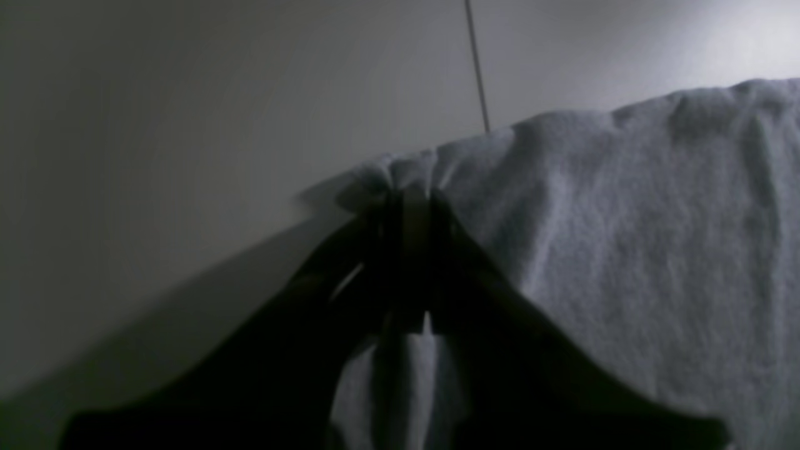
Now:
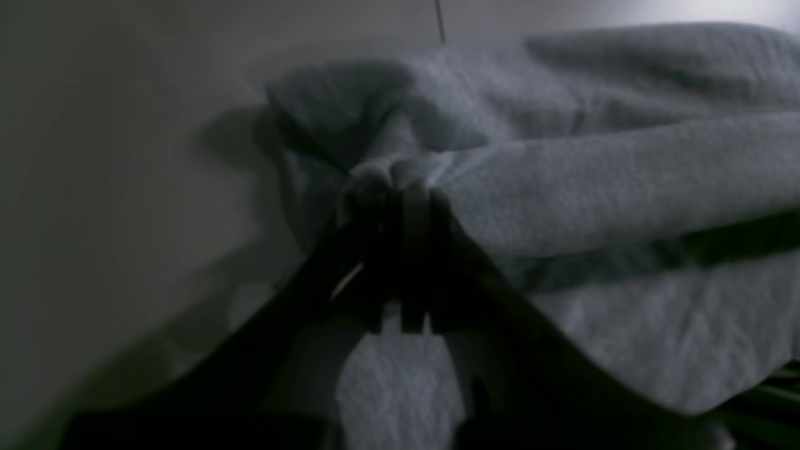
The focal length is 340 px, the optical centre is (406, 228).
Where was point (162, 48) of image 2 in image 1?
out of view
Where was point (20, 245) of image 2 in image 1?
out of view
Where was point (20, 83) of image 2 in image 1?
out of view
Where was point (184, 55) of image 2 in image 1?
out of view
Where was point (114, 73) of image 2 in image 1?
out of view
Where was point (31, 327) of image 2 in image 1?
out of view
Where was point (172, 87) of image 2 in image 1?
out of view
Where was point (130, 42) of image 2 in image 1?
out of view
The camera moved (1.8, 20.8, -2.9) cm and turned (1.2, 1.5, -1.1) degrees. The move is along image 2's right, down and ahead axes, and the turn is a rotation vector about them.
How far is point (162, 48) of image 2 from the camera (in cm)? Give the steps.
In image 1: out of view, so can't triangulate
Depth by eye ≈ 12.2 cm
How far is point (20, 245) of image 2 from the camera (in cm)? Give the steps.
In image 1: out of view, so can't triangulate
Depth by eye ≈ 11.5 cm
